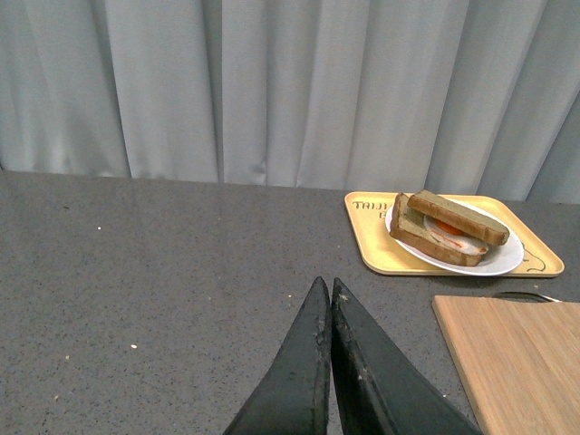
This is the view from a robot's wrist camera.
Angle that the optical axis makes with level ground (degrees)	31
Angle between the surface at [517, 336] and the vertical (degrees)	85
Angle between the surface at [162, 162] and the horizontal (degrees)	86
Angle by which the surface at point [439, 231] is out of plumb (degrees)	68
